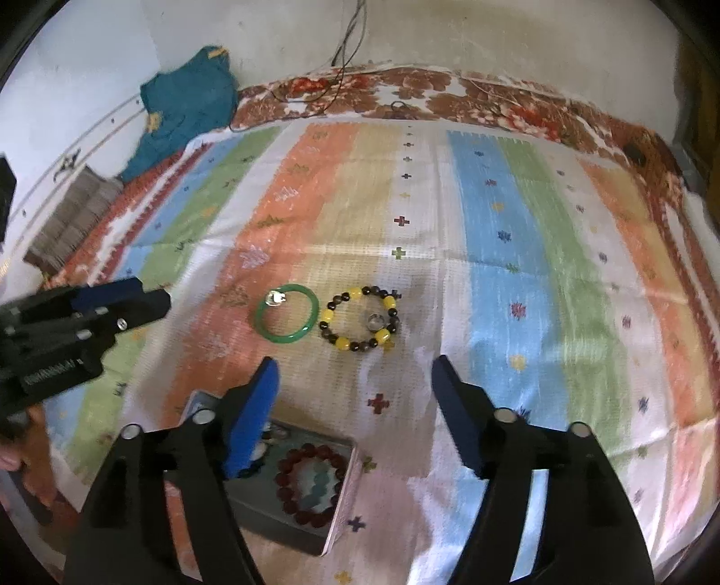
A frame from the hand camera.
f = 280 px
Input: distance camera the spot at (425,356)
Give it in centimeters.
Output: Around 25.7 cm.
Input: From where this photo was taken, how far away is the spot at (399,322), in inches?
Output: Depth: 11.0 in.
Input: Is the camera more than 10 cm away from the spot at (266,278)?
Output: yes
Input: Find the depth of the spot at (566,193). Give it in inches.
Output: 15.3 in.
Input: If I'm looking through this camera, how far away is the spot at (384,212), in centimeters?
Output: I'd estimate 37.0 cm.
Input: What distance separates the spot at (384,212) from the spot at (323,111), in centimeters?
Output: Approximately 46.7 cm.
